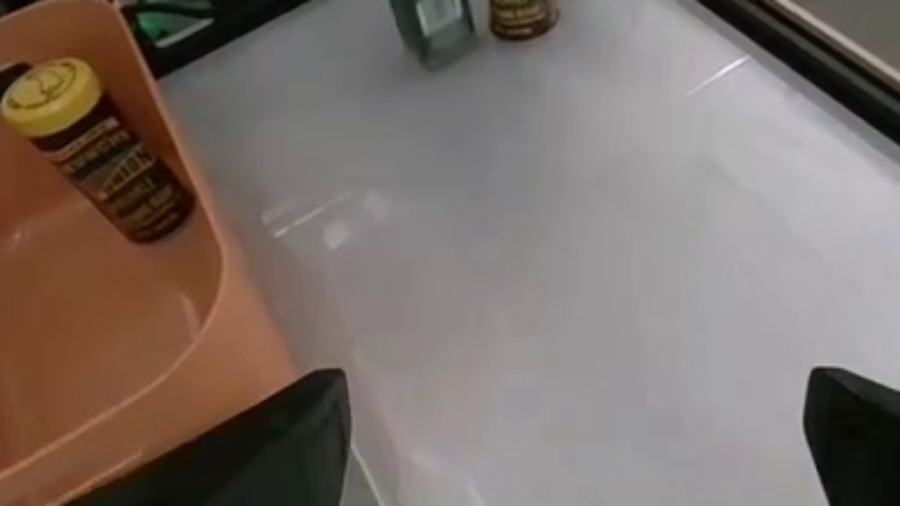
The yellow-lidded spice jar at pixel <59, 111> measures 1.7 inches across.
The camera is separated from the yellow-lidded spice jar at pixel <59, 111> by 14.6 inches.
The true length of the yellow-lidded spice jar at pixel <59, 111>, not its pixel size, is 4.5 inches.
